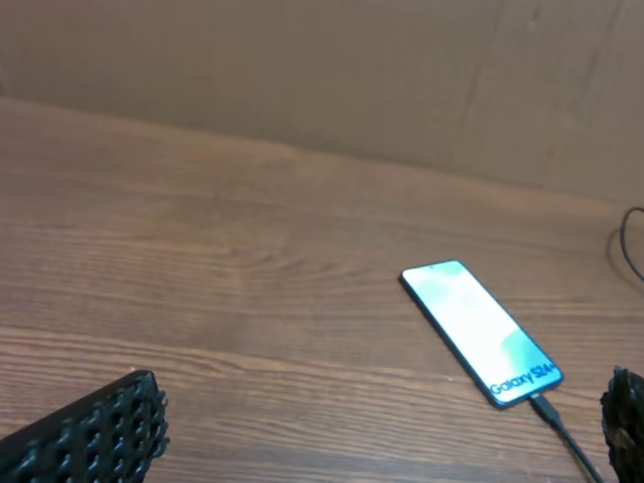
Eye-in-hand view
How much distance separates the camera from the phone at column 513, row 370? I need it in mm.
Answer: 354 mm
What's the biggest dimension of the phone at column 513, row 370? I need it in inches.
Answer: 6.0 in
